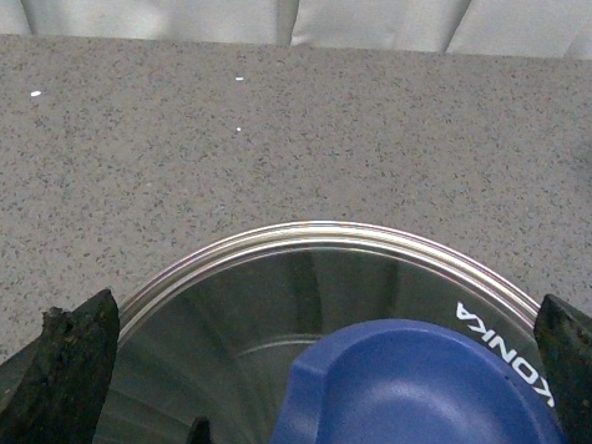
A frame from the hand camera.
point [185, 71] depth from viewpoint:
35.0 centimetres
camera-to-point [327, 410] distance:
9.0 centimetres
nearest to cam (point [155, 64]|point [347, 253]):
point [347, 253]
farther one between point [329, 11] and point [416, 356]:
point [329, 11]
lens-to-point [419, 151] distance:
32.8 centimetres
